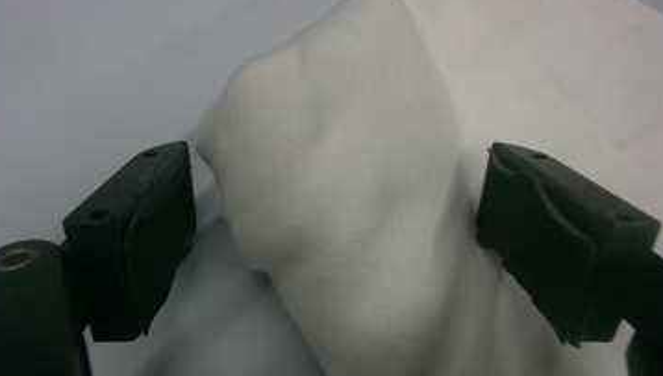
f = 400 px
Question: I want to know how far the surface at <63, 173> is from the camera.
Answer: 100 mm

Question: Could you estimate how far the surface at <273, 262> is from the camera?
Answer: 79 mm

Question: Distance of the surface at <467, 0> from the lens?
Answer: 111 mm

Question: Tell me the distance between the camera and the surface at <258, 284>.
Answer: 100 mm

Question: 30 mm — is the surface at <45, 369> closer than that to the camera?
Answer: No

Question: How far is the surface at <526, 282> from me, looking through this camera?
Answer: 79 mm

